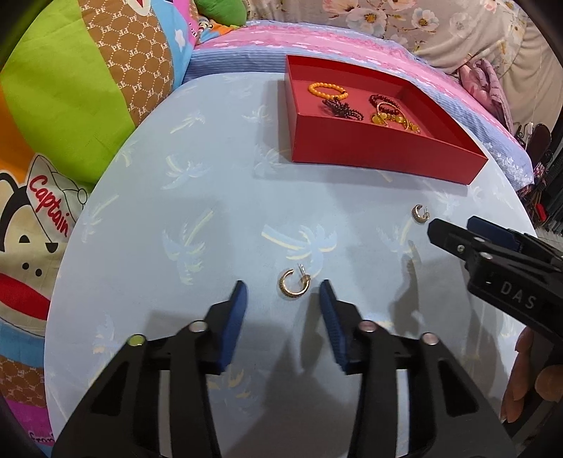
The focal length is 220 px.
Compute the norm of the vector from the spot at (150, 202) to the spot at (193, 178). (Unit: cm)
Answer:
4.3 centimeters
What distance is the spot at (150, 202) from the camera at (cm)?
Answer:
15.6 centimeters
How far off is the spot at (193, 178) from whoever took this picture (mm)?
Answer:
172 millimeters
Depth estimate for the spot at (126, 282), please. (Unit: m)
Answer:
0.119 meters
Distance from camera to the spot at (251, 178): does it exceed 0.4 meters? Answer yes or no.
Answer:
no
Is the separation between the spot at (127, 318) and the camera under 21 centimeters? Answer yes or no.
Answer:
yes
